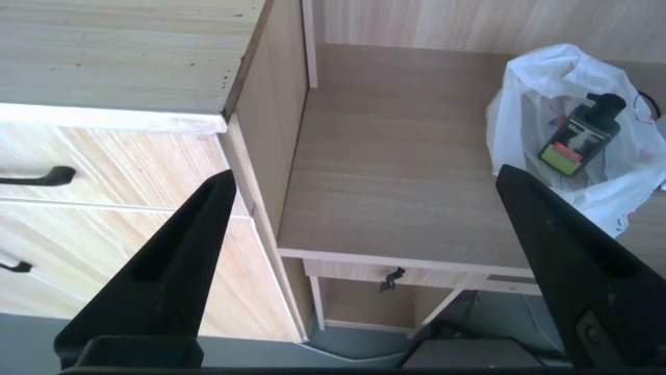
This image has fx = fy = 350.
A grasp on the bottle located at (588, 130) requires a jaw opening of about 5.9 cm.
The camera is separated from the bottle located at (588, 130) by 46.0 cm.
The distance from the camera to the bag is 54.5 cm.
